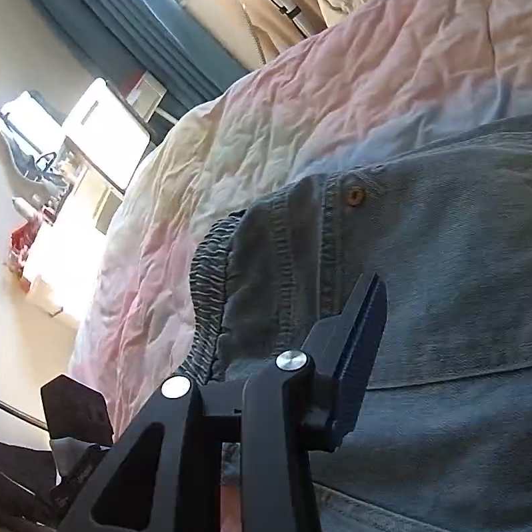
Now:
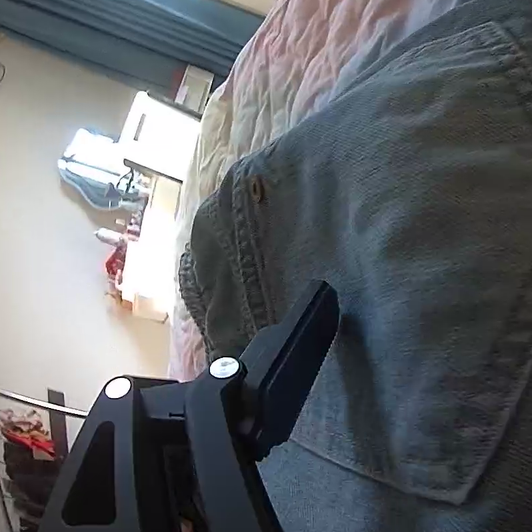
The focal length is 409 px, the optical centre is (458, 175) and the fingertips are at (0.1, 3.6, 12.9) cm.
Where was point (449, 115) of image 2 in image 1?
out of view
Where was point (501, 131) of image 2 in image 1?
out of view
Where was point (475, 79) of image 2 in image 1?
out of view
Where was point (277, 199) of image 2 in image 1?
[377, 206]
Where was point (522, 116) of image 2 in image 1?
out of view
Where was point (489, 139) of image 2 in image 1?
out of view
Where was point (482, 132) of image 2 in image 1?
out of view
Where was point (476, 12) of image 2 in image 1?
out of view
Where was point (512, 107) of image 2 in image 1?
out of view
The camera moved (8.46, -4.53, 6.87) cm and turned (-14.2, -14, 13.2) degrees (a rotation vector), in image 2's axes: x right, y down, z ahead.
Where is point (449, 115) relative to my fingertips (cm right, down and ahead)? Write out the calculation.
Same point in image 1: out of view, so can't triangulate
Estimated depth ≈ 11.9 cm
Right of the camera = (x − centre x) × depth ÷ focal length = (449 − 458) × 11.9 ÷ 409 = -0.3 cm
Down from the camera = (y − centre y) × depth ÷ focal length = (115 − 175) × 11.9 ÷ 409 = -1.7 cm
From the fingertips = (right, down, depth) − fingertips = (-0.3, -1.7, 11.9) − (0.1, 3.6, 12.9) = (-0.4, -5.3, -1.0) cm
If I closed now, would that point be between the fingertips? no
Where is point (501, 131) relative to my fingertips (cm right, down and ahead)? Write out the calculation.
Same point in image 1: out of view, so can't triangulate
Estimated depth ≈ 11.4 cm
Right of the camera = (x − centre x) × depth ÷ focal length = (501 − 458) × 11.4 ÷ 409 = 1.2 cm
Down from the camera = (y − centre y) × depth ÷ focal length = (131 − 175) × 11.4 ÷ 409 = -1.2 cm
From the fingertips = (right, down, depth) − fingertips = (1.2, -1.2, 11.4) − (0.1, 3.6, 12.9) = (1.1, -4.8, -1.5) cm
If I closed now, would that point be between the fingertips? no
